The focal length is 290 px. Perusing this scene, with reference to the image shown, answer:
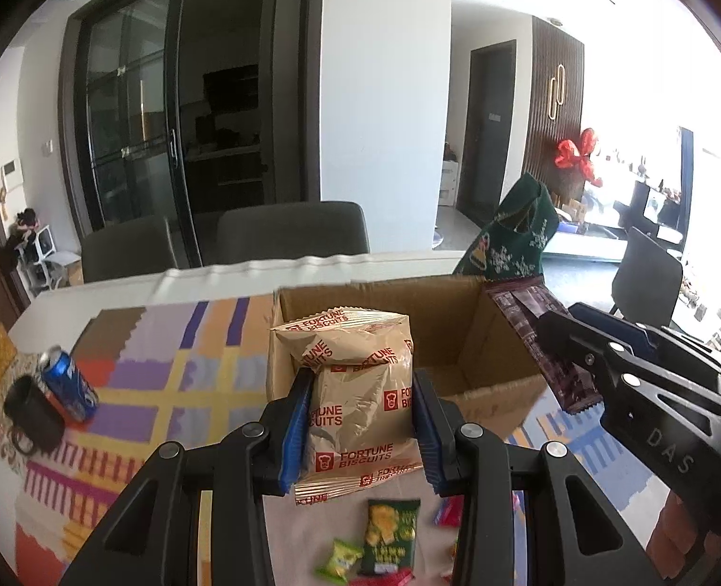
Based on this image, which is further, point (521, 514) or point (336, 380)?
point (521, 514)

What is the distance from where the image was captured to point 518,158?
6.924 feet

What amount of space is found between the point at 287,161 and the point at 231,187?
1944 mm

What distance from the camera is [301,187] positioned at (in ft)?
4.431

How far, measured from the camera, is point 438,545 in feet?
0.640

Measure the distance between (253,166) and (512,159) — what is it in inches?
104.41

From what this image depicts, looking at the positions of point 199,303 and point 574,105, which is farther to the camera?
point 574,105

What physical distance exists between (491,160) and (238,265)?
324.3 cm

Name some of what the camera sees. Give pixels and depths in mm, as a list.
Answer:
- tablecloth [141,353]: 387 mm
- open cardboard box [465,340]: 363 mm

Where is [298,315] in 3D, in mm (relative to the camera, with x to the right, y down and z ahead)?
(-64, 23, 297)

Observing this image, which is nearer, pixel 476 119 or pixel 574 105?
pixel 574 105

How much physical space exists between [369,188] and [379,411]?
1.372 metres

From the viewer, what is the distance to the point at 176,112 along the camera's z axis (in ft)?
3.374

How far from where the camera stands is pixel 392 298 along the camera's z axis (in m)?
0.305

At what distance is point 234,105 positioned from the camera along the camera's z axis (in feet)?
8.787

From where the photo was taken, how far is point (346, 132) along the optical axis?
1.174 metres

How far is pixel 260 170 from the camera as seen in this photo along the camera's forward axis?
2.908 meters

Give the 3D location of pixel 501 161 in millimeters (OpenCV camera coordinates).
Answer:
(1554, -1465, 2717)
